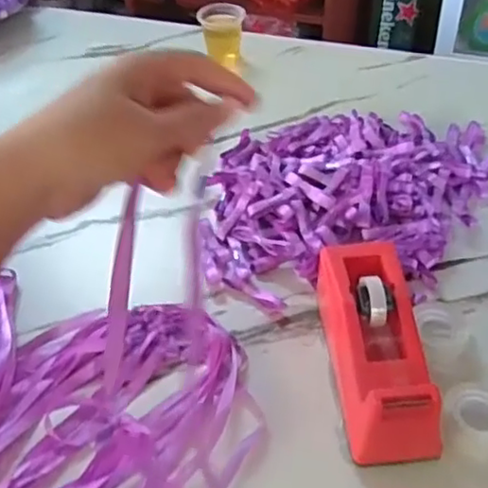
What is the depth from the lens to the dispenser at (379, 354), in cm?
44.8
